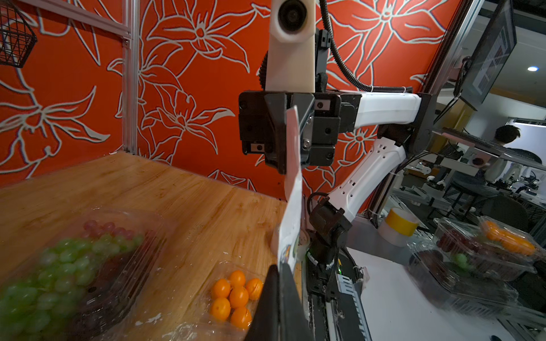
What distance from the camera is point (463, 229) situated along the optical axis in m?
0.502

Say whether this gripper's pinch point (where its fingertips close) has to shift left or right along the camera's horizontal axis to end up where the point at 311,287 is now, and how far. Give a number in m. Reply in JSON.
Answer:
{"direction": "right", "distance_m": 0.076}

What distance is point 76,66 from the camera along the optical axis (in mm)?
545

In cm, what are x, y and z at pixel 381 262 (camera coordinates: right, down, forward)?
(30.4, 26.4, 55.4)

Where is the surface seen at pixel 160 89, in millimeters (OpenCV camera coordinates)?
(-441, -271, 729)

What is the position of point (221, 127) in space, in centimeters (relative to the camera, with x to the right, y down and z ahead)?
(-21.5, -14.0, 75.5)

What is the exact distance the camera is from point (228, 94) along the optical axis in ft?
2.342

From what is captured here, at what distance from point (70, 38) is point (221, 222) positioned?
24.29 inches

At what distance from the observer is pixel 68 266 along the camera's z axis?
25.3 cm

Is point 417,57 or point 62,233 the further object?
point 417,57

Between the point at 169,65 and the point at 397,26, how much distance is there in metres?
0.782

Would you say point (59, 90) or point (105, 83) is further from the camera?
point (105, 83)

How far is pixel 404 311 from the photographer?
42.7 cm

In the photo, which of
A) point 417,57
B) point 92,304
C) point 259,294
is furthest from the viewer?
point 417,57

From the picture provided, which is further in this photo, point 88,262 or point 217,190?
point 217,190

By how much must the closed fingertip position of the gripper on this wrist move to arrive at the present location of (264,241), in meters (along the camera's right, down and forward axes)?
(-0.030, 0.140, 0.411)

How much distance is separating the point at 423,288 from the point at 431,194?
917 millimetres

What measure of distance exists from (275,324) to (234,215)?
535 mm

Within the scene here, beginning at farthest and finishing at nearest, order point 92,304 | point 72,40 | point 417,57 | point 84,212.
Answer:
point 417,57, point 72,40, point 84,212, point 92,304

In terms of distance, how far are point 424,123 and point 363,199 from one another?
0.656 ft

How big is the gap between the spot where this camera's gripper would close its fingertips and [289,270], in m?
0.012

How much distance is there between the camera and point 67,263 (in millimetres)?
259

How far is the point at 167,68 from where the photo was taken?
705 mm

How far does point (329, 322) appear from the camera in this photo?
0.360 m

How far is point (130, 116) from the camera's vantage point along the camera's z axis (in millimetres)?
750

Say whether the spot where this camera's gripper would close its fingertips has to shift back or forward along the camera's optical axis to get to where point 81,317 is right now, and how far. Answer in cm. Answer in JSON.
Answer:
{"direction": "forward", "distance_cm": 13.4}

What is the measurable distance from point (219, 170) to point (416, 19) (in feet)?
2.753
